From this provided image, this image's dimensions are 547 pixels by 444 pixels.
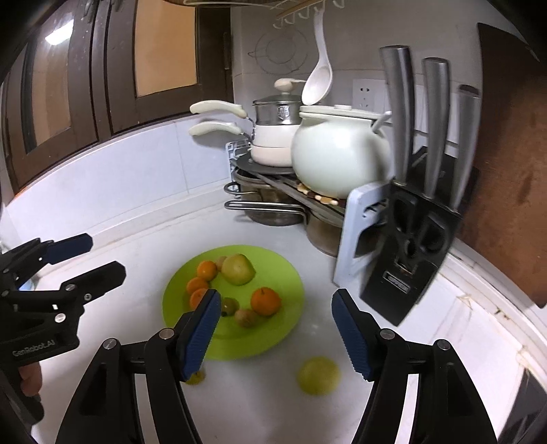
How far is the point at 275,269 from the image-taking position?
13.55 inches

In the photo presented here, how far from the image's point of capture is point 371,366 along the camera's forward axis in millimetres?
60

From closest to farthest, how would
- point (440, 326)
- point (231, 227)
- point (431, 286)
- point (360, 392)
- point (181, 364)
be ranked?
1. point (181, 364)
2. point (360, 392)
3. point (440, 326)
4. point (431, 286)
5. point (231, 227)

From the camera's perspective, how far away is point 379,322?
0.264 m

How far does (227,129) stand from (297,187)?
22.8 cm

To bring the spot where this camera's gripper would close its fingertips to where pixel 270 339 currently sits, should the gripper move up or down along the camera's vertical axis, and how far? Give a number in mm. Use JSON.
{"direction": "down", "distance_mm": 94}

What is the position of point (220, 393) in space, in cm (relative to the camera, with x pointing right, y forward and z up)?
(-6.8, 19.2, -18.9)

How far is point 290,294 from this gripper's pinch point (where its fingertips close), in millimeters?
178

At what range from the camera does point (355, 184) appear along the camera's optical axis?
0.835 feet

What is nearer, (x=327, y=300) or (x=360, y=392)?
(x=360, y=392)

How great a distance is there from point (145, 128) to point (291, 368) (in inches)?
22.75

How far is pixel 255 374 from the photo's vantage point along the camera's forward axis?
216 mm

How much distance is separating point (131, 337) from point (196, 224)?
1.022ft

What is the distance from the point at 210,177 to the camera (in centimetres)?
53.6

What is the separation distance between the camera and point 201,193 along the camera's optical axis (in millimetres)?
533

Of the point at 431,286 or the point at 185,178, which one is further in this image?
the point at 185,178

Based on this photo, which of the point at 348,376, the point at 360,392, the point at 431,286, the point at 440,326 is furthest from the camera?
the point at 431,286

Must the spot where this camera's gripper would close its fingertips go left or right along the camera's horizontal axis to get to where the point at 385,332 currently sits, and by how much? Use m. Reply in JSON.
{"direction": "right", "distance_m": 0.043}

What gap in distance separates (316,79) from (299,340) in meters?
0.436

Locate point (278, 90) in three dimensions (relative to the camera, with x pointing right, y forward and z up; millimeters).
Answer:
(3, 366, 302)

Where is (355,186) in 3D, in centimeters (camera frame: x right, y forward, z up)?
(10.2, 25.6, 6.3)

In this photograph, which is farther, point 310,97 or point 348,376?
point 310,97

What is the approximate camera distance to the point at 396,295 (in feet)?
0.797

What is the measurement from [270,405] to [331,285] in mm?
211

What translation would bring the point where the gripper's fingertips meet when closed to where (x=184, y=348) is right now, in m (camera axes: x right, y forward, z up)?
(-0.036, -0.063, -0.007)

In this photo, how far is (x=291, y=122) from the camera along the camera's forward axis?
14.26 inches

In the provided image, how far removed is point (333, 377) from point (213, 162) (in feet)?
1.748
